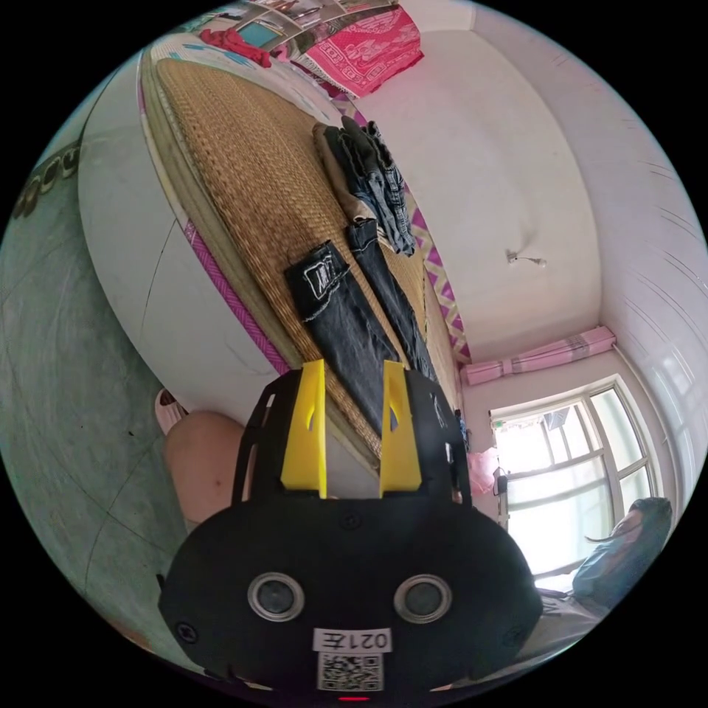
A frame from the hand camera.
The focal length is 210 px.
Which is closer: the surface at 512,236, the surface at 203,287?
the surface at 203,287
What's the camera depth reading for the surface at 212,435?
~20.0 inches
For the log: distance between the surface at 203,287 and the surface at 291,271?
~5.9 inches
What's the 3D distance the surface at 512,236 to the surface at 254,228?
~141.4 inches
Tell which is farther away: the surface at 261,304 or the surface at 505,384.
the surface at 505,384
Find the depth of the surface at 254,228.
~10.5 inches
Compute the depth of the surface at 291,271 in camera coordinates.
~11.7 inches
